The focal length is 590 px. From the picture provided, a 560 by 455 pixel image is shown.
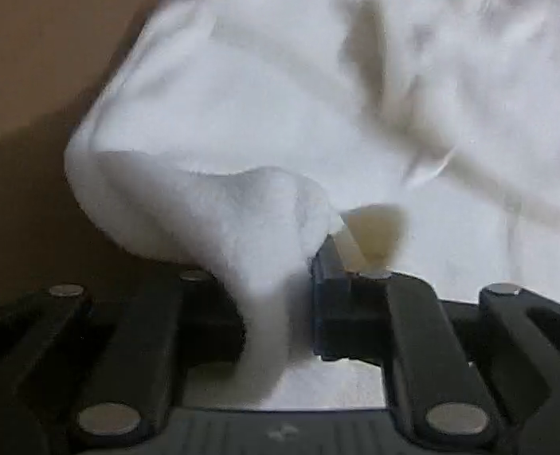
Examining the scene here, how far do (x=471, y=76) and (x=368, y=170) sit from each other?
12.8 cm

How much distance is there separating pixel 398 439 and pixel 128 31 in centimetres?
25.8

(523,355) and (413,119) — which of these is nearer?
(523,355)

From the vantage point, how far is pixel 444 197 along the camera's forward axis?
318mm

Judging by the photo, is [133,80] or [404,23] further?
[404,23]

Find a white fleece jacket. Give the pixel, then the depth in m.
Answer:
[431,111], 0.328 m

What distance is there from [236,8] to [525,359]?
26.7 cm

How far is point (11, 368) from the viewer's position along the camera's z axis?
0.074 meters

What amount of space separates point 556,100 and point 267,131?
0.270 meters

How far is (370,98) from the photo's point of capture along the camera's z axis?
0.325 metres

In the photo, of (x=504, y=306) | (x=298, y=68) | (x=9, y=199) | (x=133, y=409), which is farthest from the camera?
(x=298, y=68)

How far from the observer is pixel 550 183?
362 millimetres

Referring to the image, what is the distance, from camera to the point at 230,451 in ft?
0.212

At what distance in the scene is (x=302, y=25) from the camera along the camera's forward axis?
0.322m

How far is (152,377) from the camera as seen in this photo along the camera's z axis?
7.6cm

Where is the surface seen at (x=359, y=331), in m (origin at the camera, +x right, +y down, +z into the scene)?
(0.014, 0.019, 0.105)

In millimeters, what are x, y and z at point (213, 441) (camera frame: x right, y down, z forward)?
(-8, 25, 66)

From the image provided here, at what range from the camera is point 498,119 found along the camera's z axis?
360 millimetres
